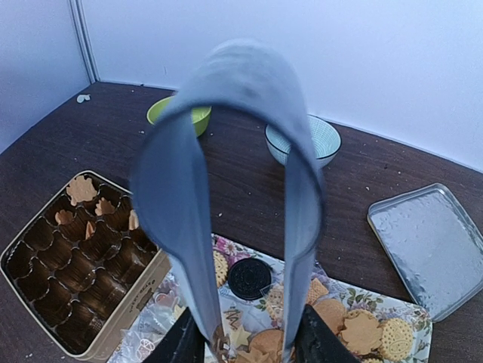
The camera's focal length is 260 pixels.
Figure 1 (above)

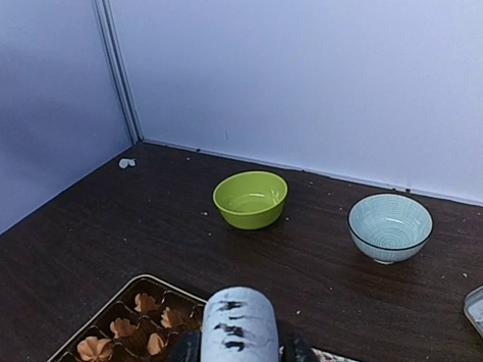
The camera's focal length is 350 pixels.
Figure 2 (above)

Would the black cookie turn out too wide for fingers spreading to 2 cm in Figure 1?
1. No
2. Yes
2
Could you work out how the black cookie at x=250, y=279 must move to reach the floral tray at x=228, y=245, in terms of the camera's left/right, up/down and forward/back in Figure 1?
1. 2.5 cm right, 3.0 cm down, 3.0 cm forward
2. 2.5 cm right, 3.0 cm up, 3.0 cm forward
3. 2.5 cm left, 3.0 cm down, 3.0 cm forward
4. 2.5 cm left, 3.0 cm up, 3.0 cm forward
4
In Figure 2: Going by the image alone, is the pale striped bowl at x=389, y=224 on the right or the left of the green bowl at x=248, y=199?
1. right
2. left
1
